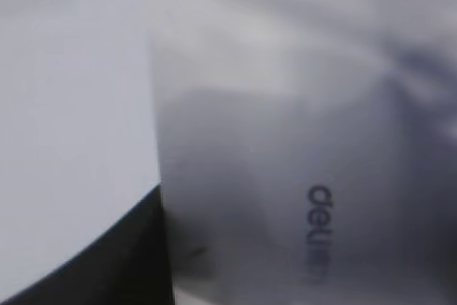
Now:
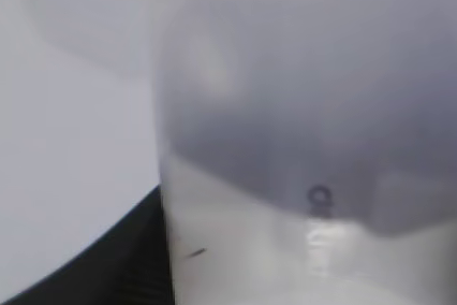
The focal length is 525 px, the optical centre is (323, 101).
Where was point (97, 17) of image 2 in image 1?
[126, 127]
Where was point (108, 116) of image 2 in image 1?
[126, 199]
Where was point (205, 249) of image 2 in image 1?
moved
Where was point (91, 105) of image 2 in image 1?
[114, 191]
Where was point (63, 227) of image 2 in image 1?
hidden
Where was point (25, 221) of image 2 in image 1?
hidden
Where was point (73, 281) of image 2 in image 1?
on the gripper
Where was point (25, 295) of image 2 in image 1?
on the gripper
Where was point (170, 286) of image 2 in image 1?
on the gripper
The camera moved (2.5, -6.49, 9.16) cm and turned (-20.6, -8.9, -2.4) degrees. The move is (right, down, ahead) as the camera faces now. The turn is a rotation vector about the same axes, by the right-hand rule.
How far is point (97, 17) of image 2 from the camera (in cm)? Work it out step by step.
In image 1: (126, 127)
Lens distortion: small
Corrected for the turn = (126, 127) rotated by (20.6, 8.9, 2.4) degrees = (211, -71)
Parallax in x = 211 − 97 = 114 px
Pixels from centre = 211 − 323 = -112 px
Depth = (focal length × move right − pixels from centre × move ahead) ÷ parallax = (525 × 2.5 − (-112) × 9.16) ÷ 114 = (1312.5 − (-1025.92)) ÷ 114 = 2338.42 ÷ 114 = 20.5 cm
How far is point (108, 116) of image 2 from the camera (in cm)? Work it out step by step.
In image 1: (126, 199)
Lens distortion: small
Corrected for the turn = (126, 199) rotated by (20.6, 8.9, 2.4) degrees = (215, 1)
Parallax in y = 1 − 116 = -115 px
Pixels from centre = 1 − 101 = -100 px
Depth = (focal length × move down − pixels from centre × move ahead) ÷ parallax = (525 × (-6.49) − (-100) × 9.16) ÷ (-115) = (-3407.25 − (-916)) ÷ (-115) = -2491.25 ÷ (-115) = 21.7 cm
